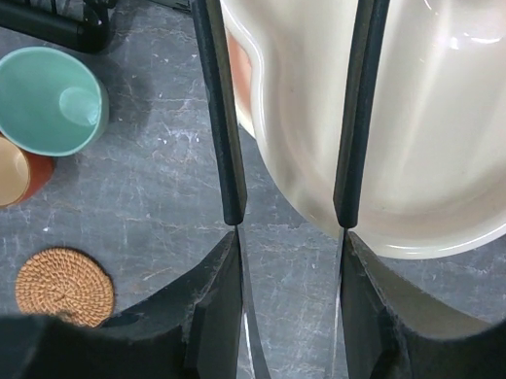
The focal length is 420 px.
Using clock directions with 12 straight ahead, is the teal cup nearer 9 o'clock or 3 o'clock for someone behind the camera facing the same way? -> 9 o'clock
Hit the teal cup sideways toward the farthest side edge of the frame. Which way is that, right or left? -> right
